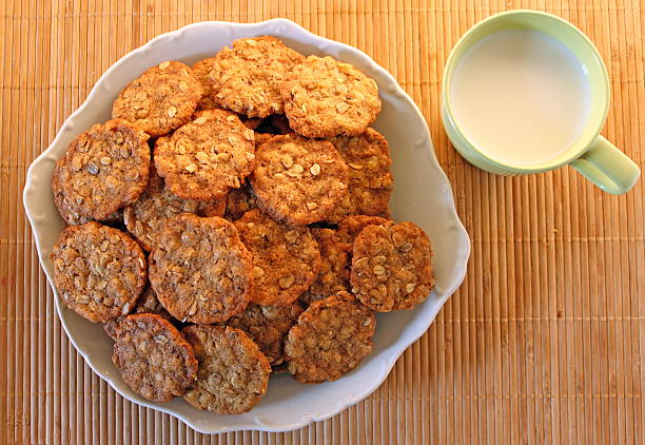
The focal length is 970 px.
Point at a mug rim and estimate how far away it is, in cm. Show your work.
Position in the image: (474, 147)
Endpoints: (447, 60), (599, 132)
Size in pixels = sqrt((599 - 447)**2 + (132 - 60)**2) = 168 px
Actual size ~ 9.4 cm
Distance from the camera = focal length * actual size / size in pixels = 970 * 9.4 / 168 = 54.3 cm
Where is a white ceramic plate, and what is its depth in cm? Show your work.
Position in the image: (406, 206)
Endpoints: (64, 123), (437, 307)
Size in pixels = sqrt((437 - 64)**2 + (307 - 123)**2) = 416 px
Actual size ~ 24.4 cm
Distance from the camera = focal length * actual size / size in pixels = 970 * 24.4 / 416 = 56.9 cm
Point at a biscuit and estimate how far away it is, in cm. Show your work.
Position in the image: (201, 269)
Endpoints: (176, 216), (225, 321)
Size in pixels = sqrt((225 - 176)**2 + (321 - 216)**2) = 116 px
Actual size ~ 6.4 cm
Distance from the camera = focal length * actual size / size in pixels = 970 * 6.4 / 116 = 53.5 cm
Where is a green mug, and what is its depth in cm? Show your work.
Position in the image: (589, 136)
Endpoints: (469, 31), (631, 187)
Size in pixels = sqrt((631 - 469)**2 + (187 - 31)**2) = 225 px
Actual size ~ 12.6 cm
Distance from the camera = focal length * actual size / size in pixels = 970 * 12.6 / 225 = 54.3 cm
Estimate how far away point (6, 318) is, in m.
0.60
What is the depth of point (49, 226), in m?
0.57
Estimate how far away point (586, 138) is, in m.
0.54
